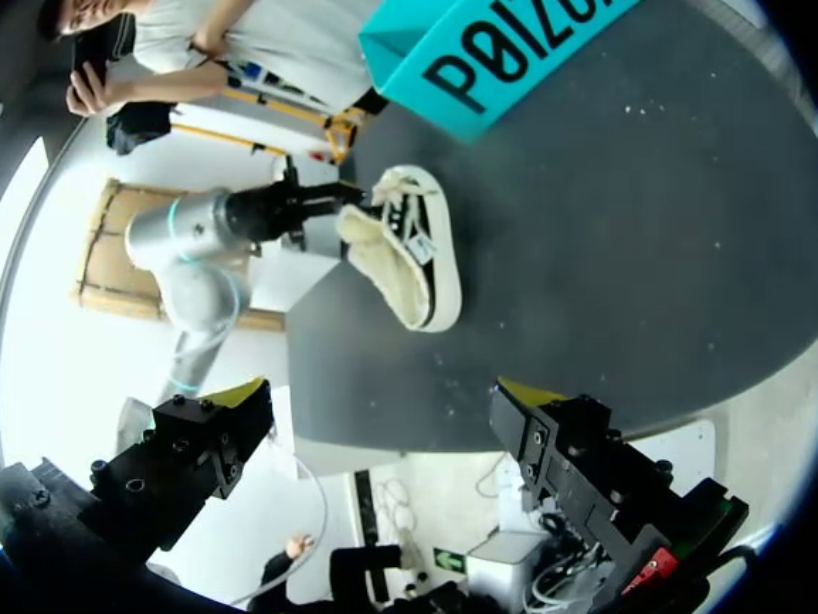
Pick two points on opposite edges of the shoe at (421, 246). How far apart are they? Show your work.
Physical span: about 13.0 cm
Edges: (376, 285), (450, 223)
Apparent span = sqrt((450 - 376)^2 + (285 - 223)^2) = 97 px
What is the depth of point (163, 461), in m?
0.050
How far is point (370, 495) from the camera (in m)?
1.574
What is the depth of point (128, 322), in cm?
120.3
